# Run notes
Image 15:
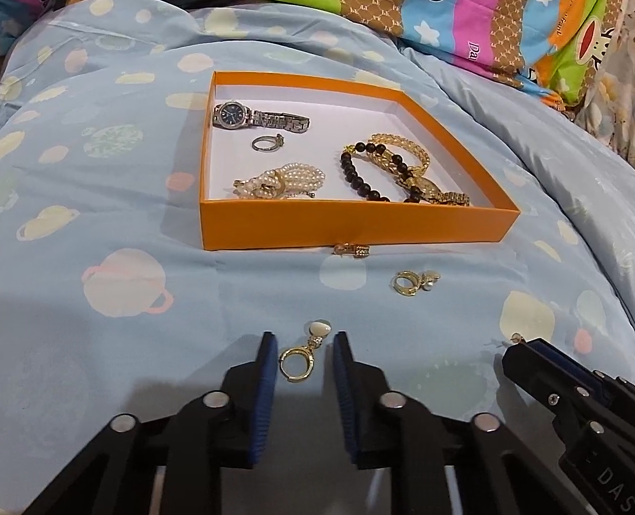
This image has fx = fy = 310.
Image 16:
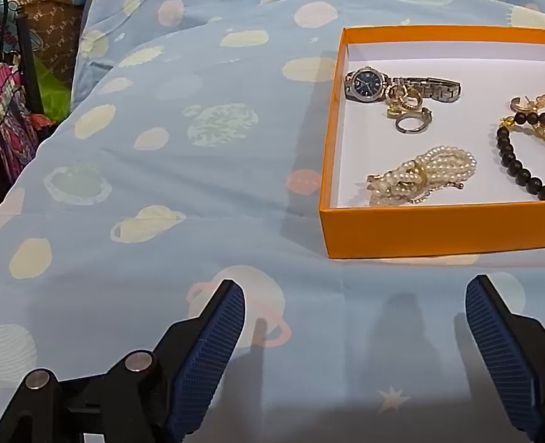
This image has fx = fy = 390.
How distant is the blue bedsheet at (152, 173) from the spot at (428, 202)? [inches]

Roughly 6.6 inches

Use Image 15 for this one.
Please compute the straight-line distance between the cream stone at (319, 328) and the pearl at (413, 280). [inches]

Roughly 2.4 inches

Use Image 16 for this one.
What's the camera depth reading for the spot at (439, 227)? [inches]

Roughly 5.5 inches

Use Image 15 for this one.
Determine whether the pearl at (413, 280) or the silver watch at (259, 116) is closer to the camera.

The pearl

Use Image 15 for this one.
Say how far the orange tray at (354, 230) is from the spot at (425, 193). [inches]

Roughly 3.5 inches

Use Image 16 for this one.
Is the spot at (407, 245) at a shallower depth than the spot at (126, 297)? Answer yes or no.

Yes

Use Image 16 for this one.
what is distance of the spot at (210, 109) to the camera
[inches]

Roughly 11.0 inches

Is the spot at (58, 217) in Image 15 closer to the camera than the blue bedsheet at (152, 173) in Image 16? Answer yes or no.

Yes

